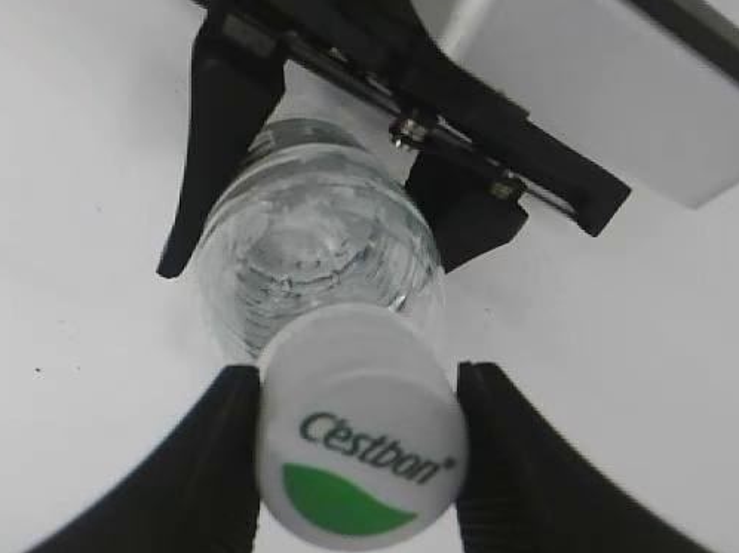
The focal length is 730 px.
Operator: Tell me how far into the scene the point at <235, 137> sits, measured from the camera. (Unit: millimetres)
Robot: Depth: 180 mm.
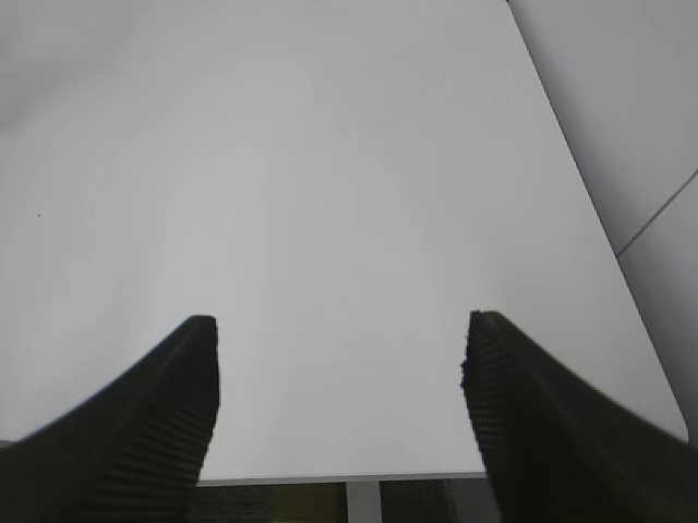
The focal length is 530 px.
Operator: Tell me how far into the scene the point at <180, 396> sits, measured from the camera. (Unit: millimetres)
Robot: Depth: 94 mm.
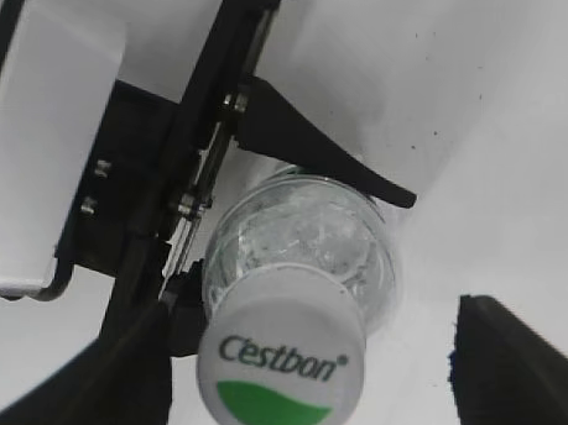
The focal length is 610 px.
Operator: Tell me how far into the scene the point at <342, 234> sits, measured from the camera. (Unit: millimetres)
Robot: Depth: 162 mm.
